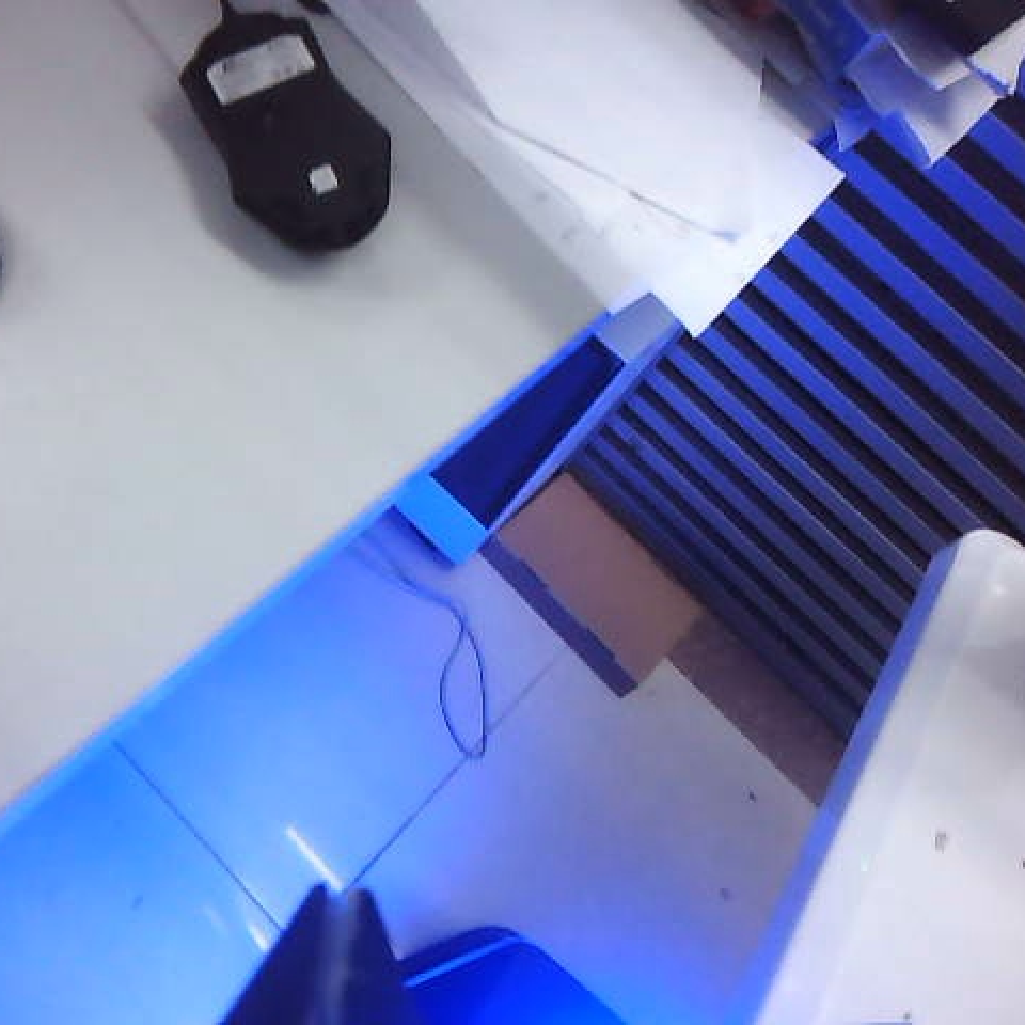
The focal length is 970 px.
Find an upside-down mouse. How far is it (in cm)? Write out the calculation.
Position in the image: (282, 135)
Edge pixels: (226, 167), (342, 84)
Span in the image = sqrt((342 - 226)**2 + (167 - 84)**2) = 143 px
Real span ~ 6.2 cm
Depth = focal length * real span / span in the image = 970 * 6.2 / 143 = 42.1 cm
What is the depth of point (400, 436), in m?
0.396
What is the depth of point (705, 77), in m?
0.606
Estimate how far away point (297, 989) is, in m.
0.081
